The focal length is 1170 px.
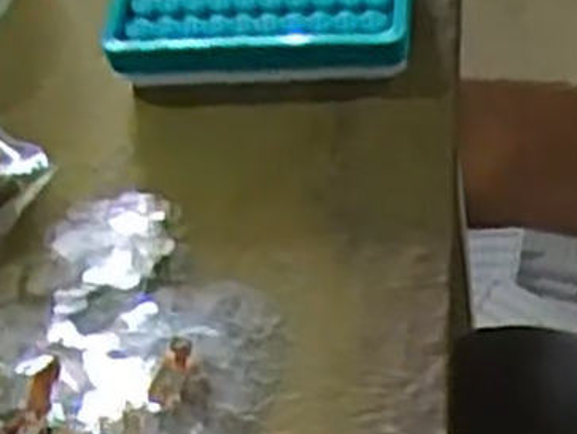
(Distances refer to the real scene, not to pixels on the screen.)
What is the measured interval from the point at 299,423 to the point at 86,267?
0.11m

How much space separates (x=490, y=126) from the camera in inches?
43.13

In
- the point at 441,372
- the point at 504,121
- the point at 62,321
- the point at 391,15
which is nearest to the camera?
the point at 441,372

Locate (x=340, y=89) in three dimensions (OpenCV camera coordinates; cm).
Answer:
(2.3, -5.4, 51.4)

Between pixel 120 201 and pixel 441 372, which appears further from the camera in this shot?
pixel 120 201

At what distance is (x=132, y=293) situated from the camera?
45.8 centimetres

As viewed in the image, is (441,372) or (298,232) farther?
(298,232)

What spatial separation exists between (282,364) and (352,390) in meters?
0.03

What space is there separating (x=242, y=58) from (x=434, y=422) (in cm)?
19.2

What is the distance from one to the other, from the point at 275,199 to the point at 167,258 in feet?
0.16

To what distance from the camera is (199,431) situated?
1.376 feet

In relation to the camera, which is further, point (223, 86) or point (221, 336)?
point (223, 86)

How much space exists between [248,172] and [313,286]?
70 mm

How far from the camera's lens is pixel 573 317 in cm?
110.7

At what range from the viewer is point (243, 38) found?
0.51m

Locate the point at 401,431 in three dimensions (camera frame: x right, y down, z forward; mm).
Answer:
(39, 75, 405)

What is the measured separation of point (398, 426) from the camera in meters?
0.41

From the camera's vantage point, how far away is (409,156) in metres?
0.49

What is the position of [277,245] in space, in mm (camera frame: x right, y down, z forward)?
(-4, 11, 464)

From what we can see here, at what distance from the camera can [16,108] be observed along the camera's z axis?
0.55 m

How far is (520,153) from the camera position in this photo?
1.11 m

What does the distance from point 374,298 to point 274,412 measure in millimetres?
59

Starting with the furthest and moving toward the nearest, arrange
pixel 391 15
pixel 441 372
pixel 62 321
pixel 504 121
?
1. pixel 504 121
2. pixel 391 15
3. pixel 62 321
4. pixel 441 372
